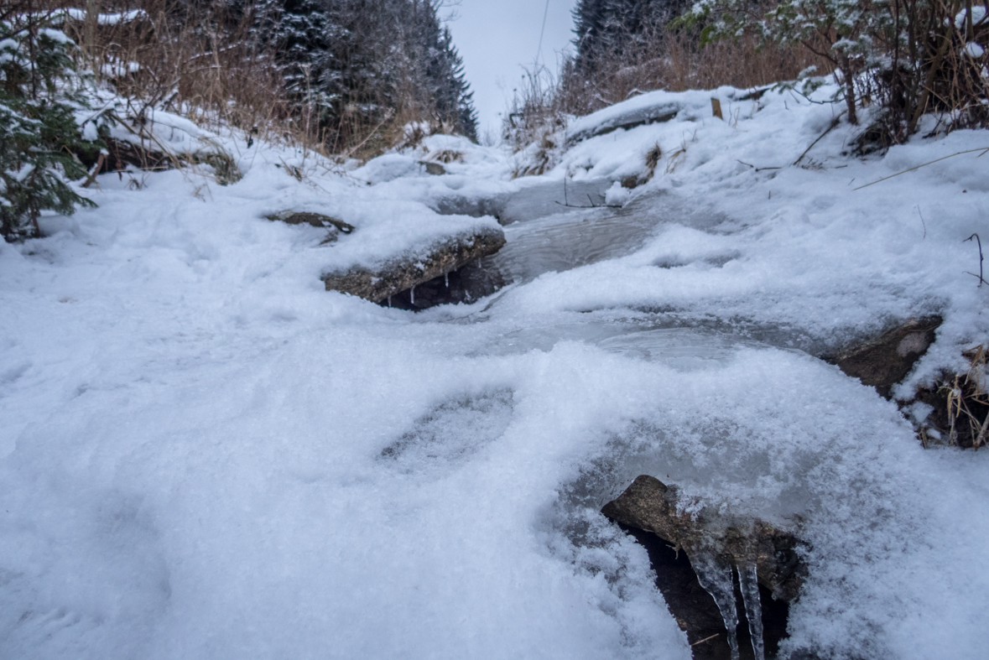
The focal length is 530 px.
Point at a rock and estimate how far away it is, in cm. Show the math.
Position in the image: (712, 533)
Opposite edges: (619, 496), (805, 573)
Apparent span = sqrt((805 - 619)^2 + (573 - 496)^2) = 201 px
Physical span: about 25.0 cm
Depth = focal length * physical span / apparent span = 530 * 25.0 / 201 = 65.9 cm
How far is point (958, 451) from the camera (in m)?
0.69
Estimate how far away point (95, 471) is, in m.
0.68
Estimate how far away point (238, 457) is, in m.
0.71
